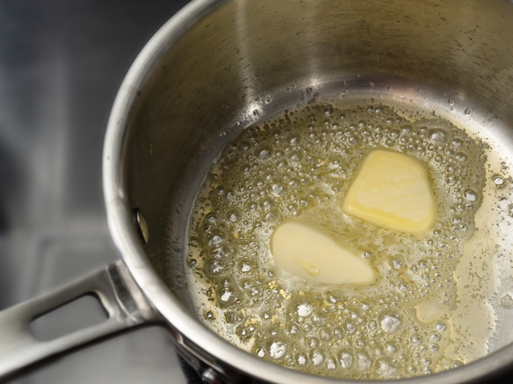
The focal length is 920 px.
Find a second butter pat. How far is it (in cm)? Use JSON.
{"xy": [317, 257], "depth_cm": 32.0}
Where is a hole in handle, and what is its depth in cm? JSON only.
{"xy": [68, 318], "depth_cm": 33.6}
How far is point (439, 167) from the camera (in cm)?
34.9
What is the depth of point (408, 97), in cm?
37.0
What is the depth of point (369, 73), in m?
0.37
